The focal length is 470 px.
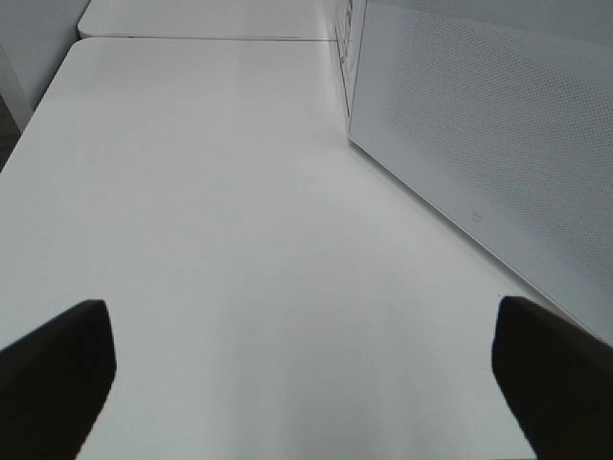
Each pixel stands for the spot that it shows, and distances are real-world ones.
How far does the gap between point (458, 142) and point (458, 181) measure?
39 mm

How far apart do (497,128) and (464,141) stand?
37 mm

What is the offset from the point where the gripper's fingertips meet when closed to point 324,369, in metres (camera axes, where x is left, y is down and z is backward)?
(-0.014, 0.086, -0.227)

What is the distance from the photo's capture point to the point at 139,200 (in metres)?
0.458

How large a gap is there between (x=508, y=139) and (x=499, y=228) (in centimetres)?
8.8

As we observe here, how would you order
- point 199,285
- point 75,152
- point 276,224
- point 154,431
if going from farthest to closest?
point 75,152
point 276,224
point 199,285
point 154,431

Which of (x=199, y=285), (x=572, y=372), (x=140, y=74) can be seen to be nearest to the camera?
(x=572, y=372)

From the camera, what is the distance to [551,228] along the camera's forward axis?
35.5 centimetres

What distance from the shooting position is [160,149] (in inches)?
20.11

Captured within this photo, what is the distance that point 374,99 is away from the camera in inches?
18.36

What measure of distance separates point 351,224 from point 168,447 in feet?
0.774

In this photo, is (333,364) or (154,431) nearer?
(154,431)

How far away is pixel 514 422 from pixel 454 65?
262 mm

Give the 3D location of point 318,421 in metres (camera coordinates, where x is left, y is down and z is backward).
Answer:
(-0.009, 0.144, -0.323)

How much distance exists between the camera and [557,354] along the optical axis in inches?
3.75

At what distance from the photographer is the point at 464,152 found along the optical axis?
15.59 inches

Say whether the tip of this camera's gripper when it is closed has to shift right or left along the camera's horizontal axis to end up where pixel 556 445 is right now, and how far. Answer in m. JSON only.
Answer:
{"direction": "right", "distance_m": 0.051}

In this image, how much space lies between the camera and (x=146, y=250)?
41.8 centimetres

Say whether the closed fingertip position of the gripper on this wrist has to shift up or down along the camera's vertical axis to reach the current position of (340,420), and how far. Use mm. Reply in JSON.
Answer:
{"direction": "down", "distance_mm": 112}

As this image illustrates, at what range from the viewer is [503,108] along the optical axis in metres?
0.346

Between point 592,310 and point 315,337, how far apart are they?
0.213 meters

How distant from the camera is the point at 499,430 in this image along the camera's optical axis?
1.062ft

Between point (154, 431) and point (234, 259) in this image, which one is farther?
point (234, 259)

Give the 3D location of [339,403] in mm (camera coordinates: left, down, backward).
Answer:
(-24, 136, -331)

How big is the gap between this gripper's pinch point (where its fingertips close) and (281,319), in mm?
260

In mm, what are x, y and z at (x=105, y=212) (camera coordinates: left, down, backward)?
(187, 3, -447)

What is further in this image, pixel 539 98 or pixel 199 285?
pixel 199 285
